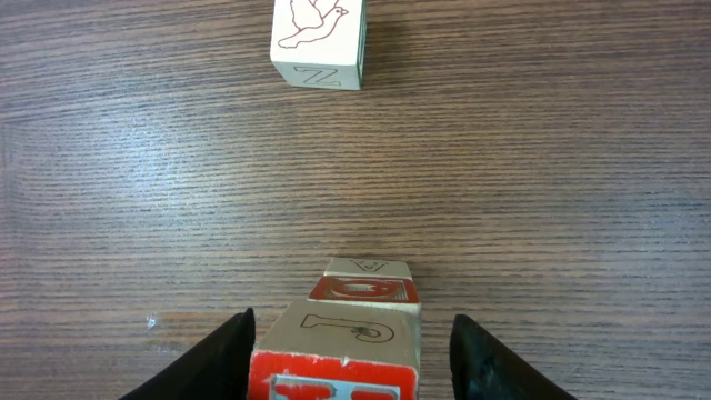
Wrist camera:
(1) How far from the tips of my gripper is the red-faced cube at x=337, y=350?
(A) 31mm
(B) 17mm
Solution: A
